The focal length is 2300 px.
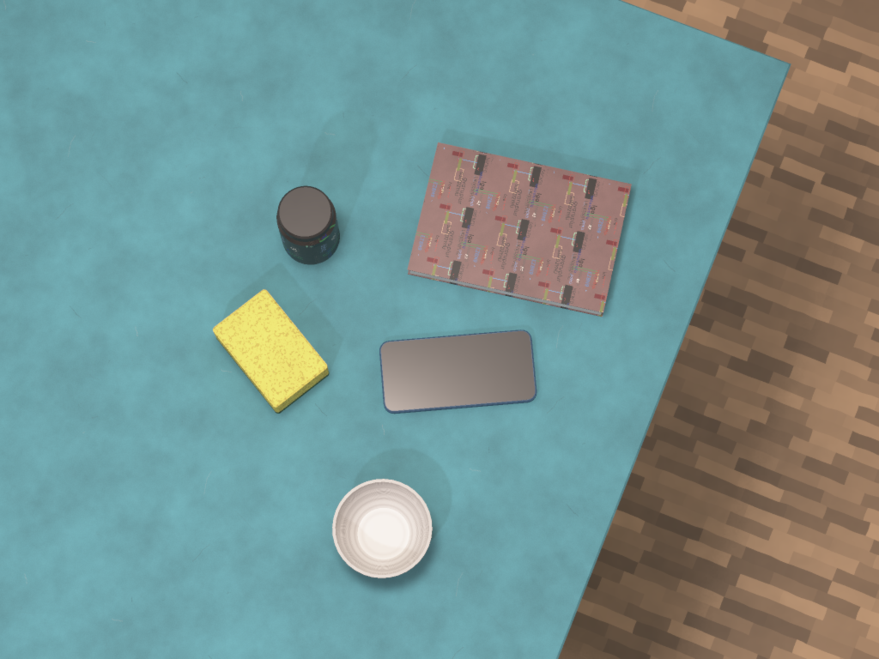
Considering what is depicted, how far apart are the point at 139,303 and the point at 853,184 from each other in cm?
127.0

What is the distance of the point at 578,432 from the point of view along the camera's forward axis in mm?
2389

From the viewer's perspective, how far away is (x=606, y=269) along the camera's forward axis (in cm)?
240.9

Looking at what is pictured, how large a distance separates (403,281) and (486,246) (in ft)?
0.310

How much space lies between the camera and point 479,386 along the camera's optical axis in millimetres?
2393

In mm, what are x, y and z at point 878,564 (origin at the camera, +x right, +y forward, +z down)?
(604, 3169, 323)

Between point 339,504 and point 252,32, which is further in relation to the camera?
point 252,32

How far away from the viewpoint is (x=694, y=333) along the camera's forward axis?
3247 mm

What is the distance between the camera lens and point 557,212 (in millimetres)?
2424

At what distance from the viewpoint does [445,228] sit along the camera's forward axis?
7.943ft

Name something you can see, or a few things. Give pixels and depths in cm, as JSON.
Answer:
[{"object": "book", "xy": [519, 229], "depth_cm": 242.0}, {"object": "jar", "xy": [308, 225], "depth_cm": 234.0}]

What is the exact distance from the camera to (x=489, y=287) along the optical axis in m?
2.406

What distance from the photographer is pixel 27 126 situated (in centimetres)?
247.2

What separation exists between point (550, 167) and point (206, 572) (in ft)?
1.825

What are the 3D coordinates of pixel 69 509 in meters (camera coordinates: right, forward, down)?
(-0.381, 2.376, 0.185)

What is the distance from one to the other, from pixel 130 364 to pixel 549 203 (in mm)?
471
